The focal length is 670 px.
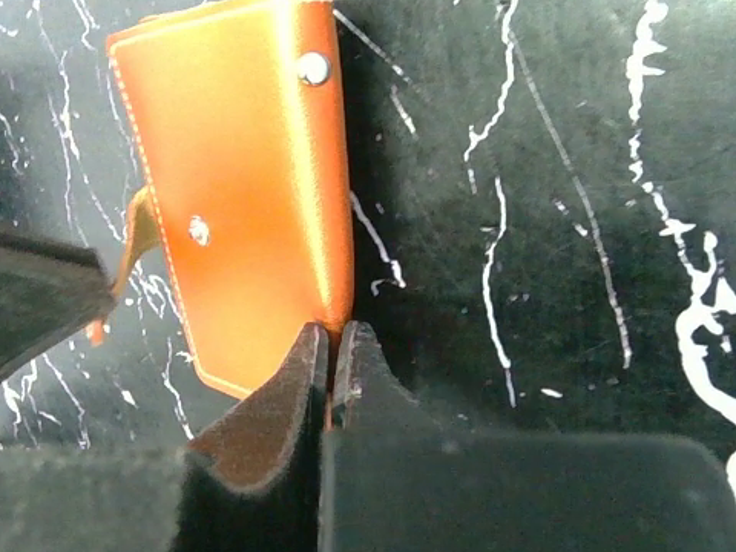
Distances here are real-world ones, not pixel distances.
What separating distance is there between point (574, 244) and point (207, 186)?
0.086m

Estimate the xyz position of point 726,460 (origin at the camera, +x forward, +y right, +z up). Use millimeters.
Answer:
(134, 72, -37)

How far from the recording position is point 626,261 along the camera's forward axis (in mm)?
132

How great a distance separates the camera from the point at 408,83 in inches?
5.76

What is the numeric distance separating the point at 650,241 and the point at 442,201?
46 mm

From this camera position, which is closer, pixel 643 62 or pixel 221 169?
pixel 643 62

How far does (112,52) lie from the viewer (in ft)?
0.543

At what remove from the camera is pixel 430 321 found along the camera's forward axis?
0.538ft

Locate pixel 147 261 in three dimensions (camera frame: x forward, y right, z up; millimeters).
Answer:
(220, -73, 5)

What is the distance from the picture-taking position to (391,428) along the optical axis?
8.4cm

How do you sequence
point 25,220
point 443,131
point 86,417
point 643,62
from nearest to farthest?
point 643,62, point 443,131, point 25,220, point 86,417

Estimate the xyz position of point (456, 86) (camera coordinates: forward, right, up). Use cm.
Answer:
(14.0, 1.9, 4.0)

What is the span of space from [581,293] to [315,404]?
0.069 meters

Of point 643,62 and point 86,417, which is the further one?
point 86,417

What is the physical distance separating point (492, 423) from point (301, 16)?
10.3 centimetres

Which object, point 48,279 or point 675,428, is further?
point 48,279

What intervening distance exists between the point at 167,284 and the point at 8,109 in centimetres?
9.3

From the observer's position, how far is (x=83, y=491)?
3.2 centimetres

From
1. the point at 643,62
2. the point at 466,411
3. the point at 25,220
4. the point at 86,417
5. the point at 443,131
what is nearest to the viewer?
the point at 643,62

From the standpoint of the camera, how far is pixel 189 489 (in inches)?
1.51

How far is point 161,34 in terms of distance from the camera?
0.149m

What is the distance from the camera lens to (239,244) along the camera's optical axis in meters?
0.161
